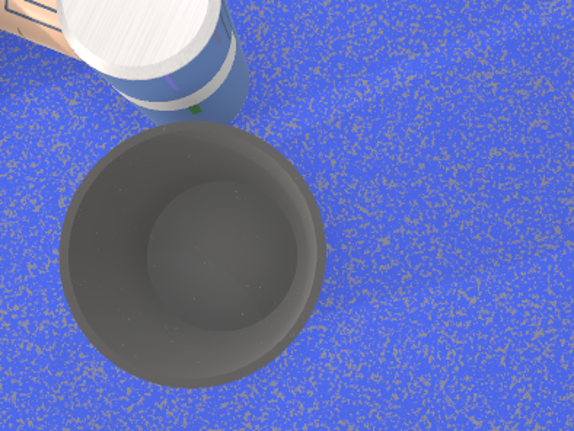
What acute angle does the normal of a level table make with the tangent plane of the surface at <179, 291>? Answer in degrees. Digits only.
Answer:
90
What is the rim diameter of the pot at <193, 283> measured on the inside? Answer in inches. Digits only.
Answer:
4.2
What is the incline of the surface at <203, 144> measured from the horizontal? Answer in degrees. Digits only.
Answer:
85
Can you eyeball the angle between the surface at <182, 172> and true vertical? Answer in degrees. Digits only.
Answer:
9
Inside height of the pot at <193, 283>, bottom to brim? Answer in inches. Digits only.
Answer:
3.4
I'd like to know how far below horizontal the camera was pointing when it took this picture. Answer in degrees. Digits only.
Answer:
85
